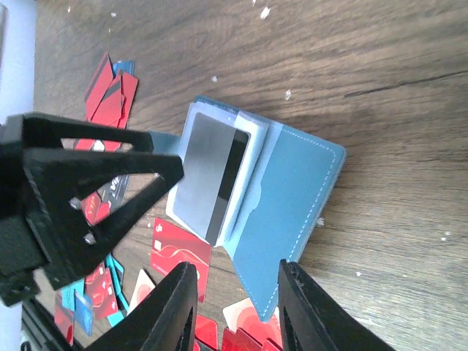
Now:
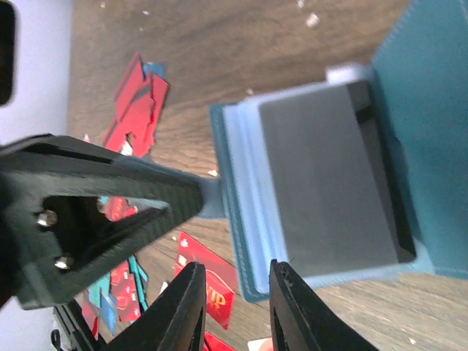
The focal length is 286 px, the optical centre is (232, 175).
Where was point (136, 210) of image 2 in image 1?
[110, 204]
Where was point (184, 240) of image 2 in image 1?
[159, 225]
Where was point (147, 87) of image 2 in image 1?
[117, 84]
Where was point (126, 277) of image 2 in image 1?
[101, 272]
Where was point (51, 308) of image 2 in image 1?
[19, 325]
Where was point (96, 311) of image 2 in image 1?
[71, 315]
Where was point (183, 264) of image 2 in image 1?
[159, 249]
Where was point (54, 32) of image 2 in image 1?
[16, 37]
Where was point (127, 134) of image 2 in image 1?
hidden
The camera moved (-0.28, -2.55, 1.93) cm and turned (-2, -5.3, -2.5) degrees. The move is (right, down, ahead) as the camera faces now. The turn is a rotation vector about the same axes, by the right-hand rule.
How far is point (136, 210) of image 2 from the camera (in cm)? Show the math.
Match in image 1: (110, 204)
Lens distortion: small
With the camera's turn undone = (110, 204) rotated by (2, 5.3, 2.5) degrees = (140, 189)
Parallax in y = 189 − 210 = -21 px
Pixels from centre = 189 − 175 = 14 px
Depth = (focal length × move down − pixels from centre × move ahead) / parallax = (286 × (-2.55) − 14 × 1.93) / (-21) = (-729.3 − 27.02) / (-21) = -756.32 / (-21) = 36.0 cm
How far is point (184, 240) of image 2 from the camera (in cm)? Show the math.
Match in image 1: (159, 225)
Lens distortion: small
With the camera's turn undone = (159, 225) rotated by (2, 5.3, 2.5) degrees = (185, 211)
Parallax in y = 211 − 240 = -29 px
Pixels from centre = 211 − 175 = 36 px
Depth = (focal length × move down − pixels from centre × move ahead) / parallax = (286 × (-2.55) − 36 × 1.93) / (-29) = (-729.3 − 69.48) / (-29) = -798.78 / (-29) = 27.5 cm
